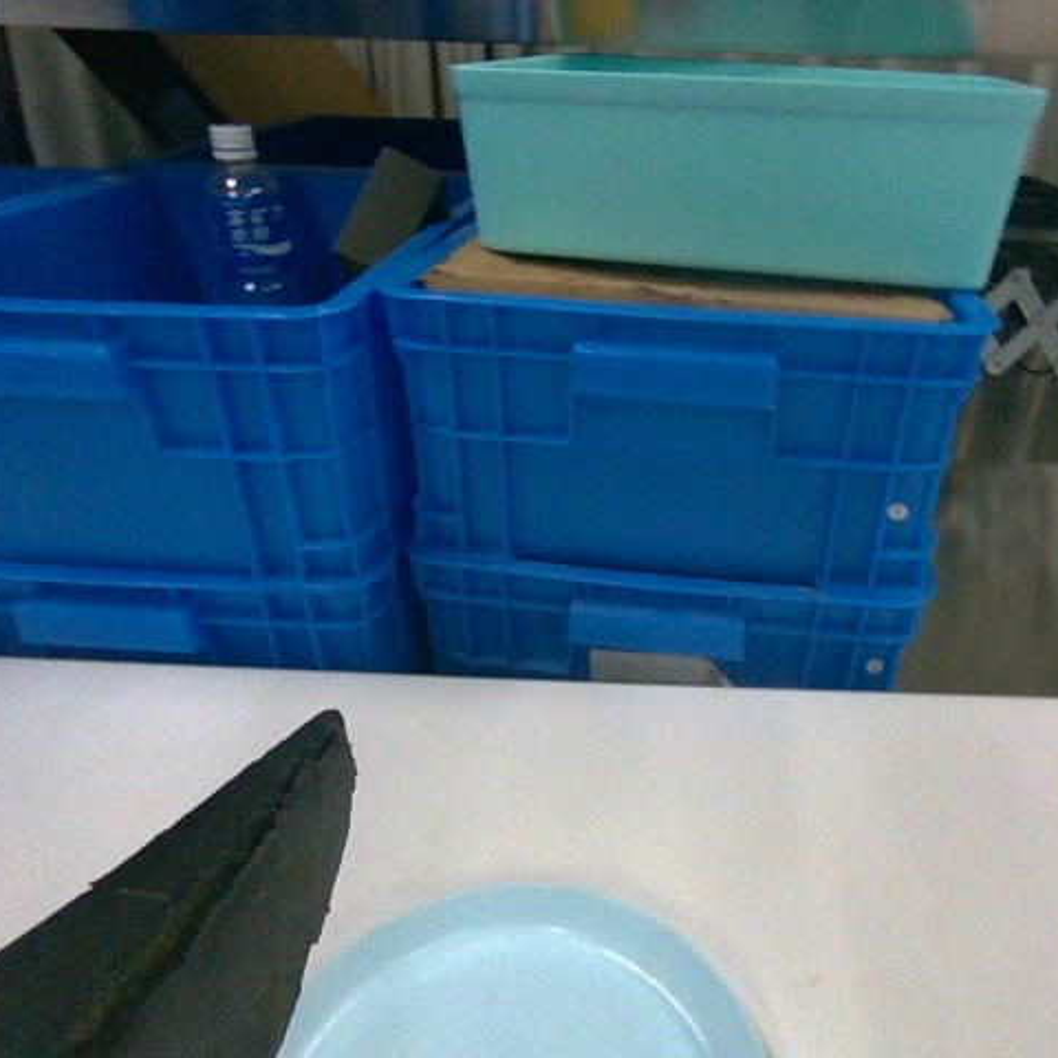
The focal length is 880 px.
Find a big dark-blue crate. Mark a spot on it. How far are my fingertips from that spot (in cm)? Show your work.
Where the fingertips would meet: at (716, 749), depth ≈ 10.1 cm
Big dark-blue crate: at (693, 441), depth ≈ 47.4 cm
Ahead = object depth − fingertip depth = 47.4 − 10.1 = 37.3 cm
Right of the fingertips ≈ 2.1 cm
Down from the fingertips ≈ -8.1 cm
Total distance = √(ahead² + right² + down²) = √(37.3² + 2.1² + (-8.1)²) = 38.2 cm
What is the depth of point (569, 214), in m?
0.503
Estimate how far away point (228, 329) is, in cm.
41.6
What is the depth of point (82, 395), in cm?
42.3
